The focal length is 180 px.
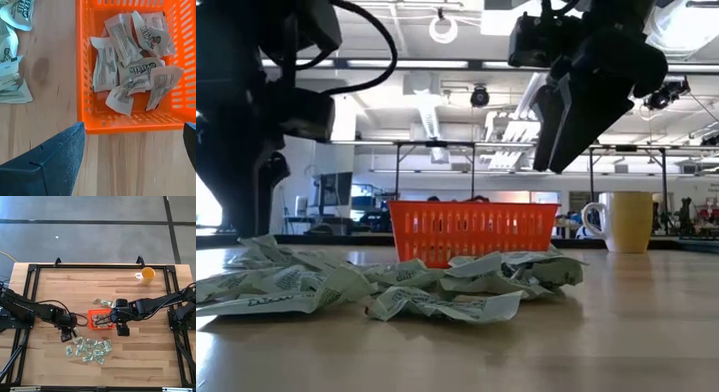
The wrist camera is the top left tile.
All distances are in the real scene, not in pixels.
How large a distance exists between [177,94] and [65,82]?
4.89 inches

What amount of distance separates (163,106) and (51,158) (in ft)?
0.522

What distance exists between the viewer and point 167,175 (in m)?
0.195

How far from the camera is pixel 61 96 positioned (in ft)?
0.659

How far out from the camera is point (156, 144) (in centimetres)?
19.8

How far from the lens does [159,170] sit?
0.196 meters

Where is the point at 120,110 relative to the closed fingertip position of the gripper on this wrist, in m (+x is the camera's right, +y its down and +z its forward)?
(0.001, -0.006, 0.083)

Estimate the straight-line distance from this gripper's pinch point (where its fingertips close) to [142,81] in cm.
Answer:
9.3

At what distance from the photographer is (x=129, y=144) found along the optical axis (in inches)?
7.79

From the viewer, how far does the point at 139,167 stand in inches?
7.71

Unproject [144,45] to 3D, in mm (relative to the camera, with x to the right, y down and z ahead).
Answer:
(53, -59, 195)

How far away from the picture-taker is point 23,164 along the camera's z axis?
0.063 meters

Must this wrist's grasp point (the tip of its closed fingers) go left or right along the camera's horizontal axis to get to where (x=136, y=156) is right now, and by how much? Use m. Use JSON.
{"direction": "right", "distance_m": 0.020}

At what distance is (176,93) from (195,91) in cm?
2.9

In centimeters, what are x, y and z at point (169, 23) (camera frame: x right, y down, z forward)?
(8.4, -8.7, 19.8)

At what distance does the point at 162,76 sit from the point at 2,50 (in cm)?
16.6

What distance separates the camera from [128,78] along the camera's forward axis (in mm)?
194

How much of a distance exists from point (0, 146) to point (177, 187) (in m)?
0.200

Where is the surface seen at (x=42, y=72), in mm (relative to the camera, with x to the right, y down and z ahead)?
(-60, -28, 203)

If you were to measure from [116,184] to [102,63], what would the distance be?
0.442 ft

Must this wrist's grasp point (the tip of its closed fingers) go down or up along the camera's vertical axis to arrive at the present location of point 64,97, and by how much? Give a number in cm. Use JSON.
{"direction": "up", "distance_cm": 2.0}

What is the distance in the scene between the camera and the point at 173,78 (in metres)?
0.178
